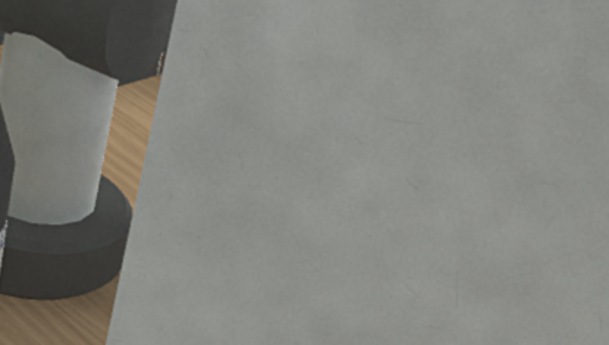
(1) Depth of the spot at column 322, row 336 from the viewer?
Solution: approximately 0.367 m
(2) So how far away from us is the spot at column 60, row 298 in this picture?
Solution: approximately 0.581 m
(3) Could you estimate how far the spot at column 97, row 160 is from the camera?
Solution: approximately 0.579 m
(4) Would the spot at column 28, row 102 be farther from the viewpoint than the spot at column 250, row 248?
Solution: yes
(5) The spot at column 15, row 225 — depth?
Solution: approximately 0.569 m
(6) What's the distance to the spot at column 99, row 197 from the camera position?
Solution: approximately 0.612 m
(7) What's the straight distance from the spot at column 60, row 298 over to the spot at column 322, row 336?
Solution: approximately 0.251 m
